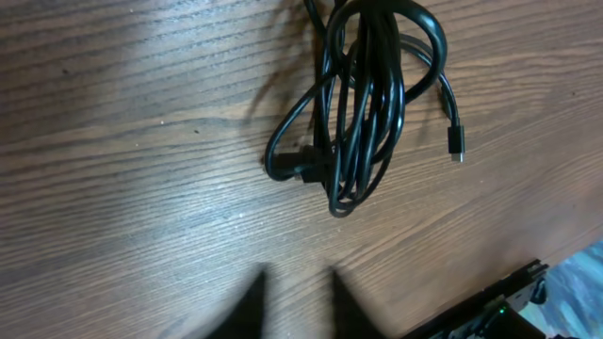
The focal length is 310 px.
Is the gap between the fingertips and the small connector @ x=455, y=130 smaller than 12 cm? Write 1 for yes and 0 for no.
0
